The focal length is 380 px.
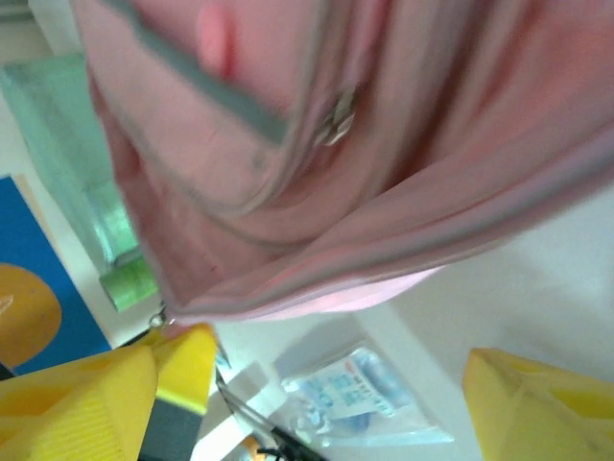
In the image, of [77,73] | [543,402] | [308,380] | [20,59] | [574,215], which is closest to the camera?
[543,402]

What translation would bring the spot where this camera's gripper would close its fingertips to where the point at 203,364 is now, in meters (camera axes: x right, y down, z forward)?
(-0.053, 0.035, 0.098)

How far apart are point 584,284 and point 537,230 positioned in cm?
2.6

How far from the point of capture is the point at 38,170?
0.56 metres

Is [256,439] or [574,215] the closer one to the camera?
[574,215]

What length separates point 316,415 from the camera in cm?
40.3

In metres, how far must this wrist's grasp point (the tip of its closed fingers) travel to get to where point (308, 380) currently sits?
0.31

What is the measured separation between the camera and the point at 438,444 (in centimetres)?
26.0

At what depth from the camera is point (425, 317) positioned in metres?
0.22

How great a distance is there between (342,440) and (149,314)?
440mm

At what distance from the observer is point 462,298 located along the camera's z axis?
19.1cm

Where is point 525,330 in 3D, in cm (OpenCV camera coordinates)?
(10.1, 4.6, 17.2)

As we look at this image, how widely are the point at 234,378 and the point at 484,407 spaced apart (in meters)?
0.60

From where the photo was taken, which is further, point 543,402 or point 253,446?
point 253,446

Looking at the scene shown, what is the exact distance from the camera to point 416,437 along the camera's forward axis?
27.4 cm

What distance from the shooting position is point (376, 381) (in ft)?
0.93

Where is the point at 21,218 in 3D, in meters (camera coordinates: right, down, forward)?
(-0.444, -0.019, 0.585)

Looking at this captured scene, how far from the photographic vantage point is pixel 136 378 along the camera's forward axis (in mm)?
86

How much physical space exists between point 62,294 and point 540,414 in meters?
0.70

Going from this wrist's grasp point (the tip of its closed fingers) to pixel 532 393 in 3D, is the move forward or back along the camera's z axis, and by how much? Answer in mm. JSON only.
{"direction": "back", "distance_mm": 26}

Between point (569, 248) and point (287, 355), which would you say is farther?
point (287, 355)

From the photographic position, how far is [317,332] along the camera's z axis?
0.33m

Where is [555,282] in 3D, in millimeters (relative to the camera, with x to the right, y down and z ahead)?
(102, 21, 152)

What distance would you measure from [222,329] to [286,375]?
0.16 m

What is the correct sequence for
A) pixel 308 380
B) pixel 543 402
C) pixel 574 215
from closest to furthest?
pixel 543 402, pixel 574 215, pixel 308 380

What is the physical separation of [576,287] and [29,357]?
2.316ft

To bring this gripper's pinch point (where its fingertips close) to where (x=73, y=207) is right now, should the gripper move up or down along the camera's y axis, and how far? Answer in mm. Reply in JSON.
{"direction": "up", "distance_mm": 63}
